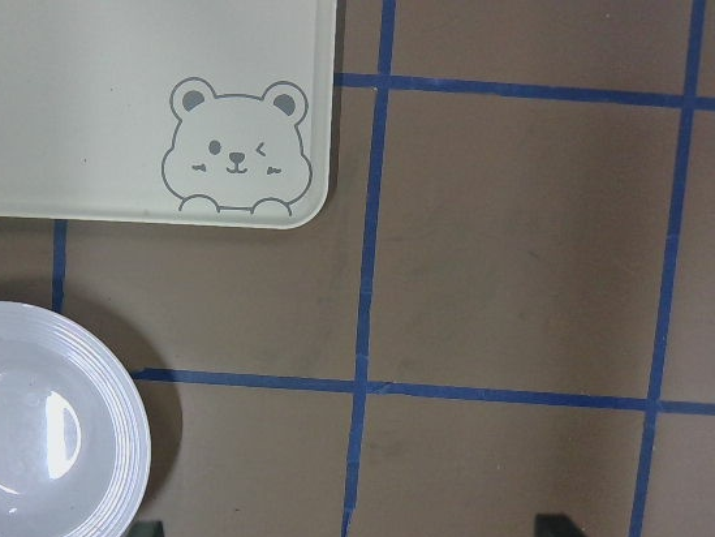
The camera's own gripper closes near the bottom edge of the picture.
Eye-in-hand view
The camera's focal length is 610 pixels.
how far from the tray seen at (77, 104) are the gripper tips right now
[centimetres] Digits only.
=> 41.3
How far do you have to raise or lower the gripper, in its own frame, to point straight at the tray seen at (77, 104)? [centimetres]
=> 18.2 up
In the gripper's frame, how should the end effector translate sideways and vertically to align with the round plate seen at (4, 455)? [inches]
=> 9.9 left; 3.6 down
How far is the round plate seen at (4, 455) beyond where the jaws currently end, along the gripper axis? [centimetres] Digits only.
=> 31.6
